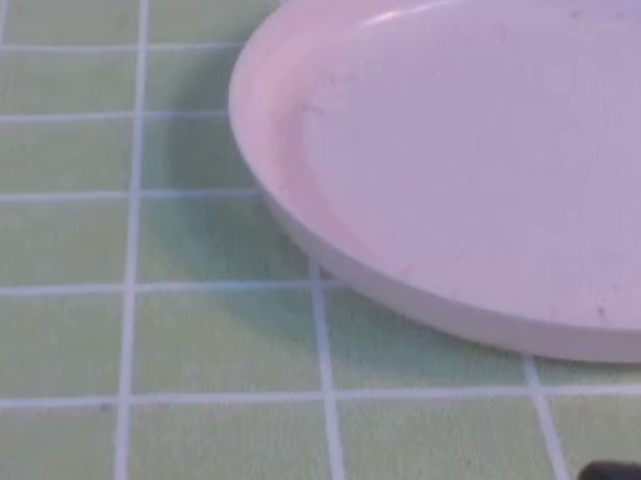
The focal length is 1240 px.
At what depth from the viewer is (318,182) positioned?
0.347m

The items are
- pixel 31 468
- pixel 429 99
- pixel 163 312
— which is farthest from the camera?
pixel 429 99

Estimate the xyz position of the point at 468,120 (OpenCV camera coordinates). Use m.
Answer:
(0.043, -0.035, 0.372)

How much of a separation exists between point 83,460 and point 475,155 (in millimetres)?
149

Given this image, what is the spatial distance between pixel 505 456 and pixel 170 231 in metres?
0.111

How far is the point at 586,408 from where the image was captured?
288 mm

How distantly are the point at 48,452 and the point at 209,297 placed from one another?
0.203 ft

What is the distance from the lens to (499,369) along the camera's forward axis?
0.297 m

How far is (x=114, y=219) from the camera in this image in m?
0.337

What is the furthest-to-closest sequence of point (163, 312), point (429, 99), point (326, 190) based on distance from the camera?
1. point (429, 99)
2. point (326, 190)
3. point (163, 312)

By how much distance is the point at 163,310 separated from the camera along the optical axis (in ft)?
1.013

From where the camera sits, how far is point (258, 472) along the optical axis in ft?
0.886

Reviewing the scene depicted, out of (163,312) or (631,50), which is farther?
(631,50)

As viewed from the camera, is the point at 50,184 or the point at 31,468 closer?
the point at 31,468

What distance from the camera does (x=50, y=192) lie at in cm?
34.5

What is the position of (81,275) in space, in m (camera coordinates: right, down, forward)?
(-0.062, 0.009, 0.318)

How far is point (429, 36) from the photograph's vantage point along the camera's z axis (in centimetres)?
40.6

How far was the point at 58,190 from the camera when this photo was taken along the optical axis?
34.6 centimetres

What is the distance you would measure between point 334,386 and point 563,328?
0.173ft

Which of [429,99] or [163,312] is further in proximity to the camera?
[429,99]

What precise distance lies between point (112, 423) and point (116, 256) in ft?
0.194

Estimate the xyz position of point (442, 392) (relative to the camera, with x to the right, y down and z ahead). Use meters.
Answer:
(0.028, 0.035, 0.290)

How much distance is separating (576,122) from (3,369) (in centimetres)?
18.1
